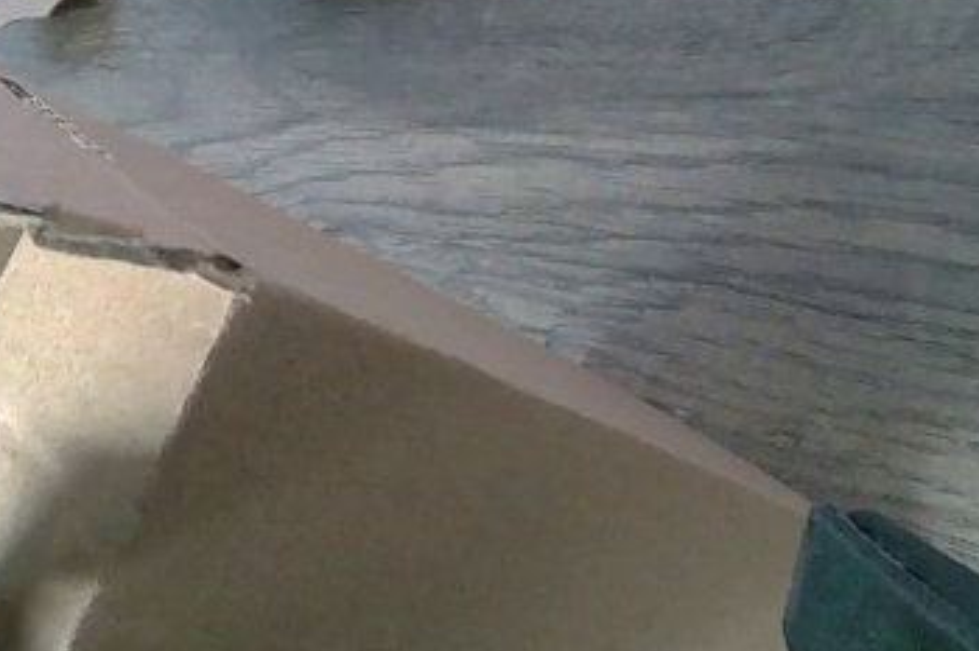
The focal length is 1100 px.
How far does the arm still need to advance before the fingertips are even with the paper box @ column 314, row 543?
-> 0.007 m
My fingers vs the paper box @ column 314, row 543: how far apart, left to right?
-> left 0.006 m
